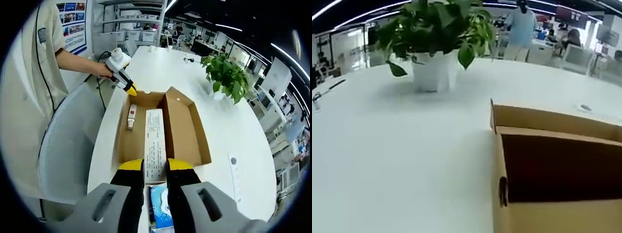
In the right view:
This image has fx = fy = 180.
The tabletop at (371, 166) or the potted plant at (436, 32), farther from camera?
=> potted plant
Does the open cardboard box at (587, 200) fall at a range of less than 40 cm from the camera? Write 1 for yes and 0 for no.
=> 1
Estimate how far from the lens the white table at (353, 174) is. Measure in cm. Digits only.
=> 26.5
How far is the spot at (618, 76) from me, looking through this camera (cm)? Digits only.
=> 231.2
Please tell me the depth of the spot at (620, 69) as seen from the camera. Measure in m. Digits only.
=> 2.258
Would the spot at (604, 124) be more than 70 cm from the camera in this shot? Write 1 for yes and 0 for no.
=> 0
